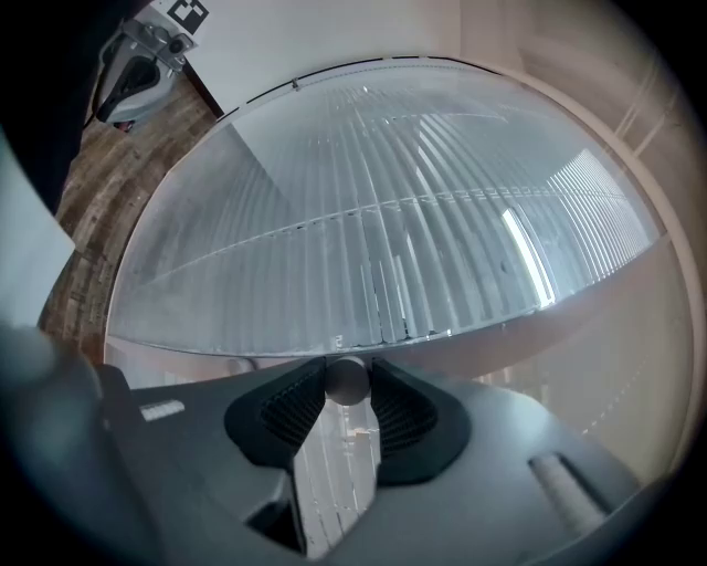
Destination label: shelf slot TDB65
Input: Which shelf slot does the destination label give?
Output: Slot TDB65
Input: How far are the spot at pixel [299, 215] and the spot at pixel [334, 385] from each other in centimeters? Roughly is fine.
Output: 20 cm
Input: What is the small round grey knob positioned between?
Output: It is between the two black ribbed finger pads of the gripper.
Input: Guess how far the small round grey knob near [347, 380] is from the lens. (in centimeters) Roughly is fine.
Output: 11 cm
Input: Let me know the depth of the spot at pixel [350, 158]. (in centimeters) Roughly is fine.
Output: 24 cm
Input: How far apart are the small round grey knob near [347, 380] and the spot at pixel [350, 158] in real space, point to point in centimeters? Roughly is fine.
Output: 29 cm
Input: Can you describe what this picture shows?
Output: A fisheye view from a gripper shows its two black finger pads at a round grey knob, in front of a large clear ribbed panel, with wood-look flooring and another gripper-like device at the upper left.
